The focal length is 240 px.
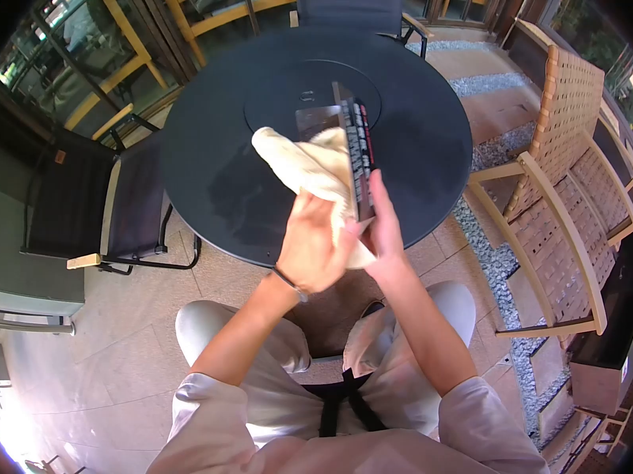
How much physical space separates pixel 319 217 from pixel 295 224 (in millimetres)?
36

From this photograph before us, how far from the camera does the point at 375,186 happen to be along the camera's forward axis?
0.858 feet

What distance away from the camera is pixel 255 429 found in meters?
0.323

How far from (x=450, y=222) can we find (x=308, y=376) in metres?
0.821

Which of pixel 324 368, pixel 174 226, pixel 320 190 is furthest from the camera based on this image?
pixel 174 226

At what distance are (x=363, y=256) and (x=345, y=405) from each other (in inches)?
14.52

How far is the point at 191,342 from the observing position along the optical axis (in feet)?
1.039

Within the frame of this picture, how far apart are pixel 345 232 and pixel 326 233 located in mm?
21

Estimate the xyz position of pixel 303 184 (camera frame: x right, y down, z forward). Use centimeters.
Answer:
(-1.5, -5.8, 26.5)

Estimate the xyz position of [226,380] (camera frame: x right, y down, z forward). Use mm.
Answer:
(-125, 198, 278)

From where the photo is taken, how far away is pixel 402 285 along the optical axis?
29.1 centimetres

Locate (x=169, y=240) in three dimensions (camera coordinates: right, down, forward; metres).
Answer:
(-0.629, 0.013, 0.900)

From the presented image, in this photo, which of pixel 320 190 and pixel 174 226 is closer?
pixel 320 190

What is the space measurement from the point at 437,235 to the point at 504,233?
0.309 metres

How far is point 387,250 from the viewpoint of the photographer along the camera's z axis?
0.913 ft

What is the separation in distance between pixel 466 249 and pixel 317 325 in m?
0.670

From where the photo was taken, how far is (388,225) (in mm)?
271

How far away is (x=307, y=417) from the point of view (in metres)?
0.367

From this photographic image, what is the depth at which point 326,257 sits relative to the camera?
258 mm

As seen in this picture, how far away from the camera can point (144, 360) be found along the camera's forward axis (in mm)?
797

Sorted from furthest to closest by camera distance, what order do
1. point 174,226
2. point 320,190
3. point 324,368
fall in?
point 174,226
point 324,368
point 320,190

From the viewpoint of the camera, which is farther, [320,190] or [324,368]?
[324,368]
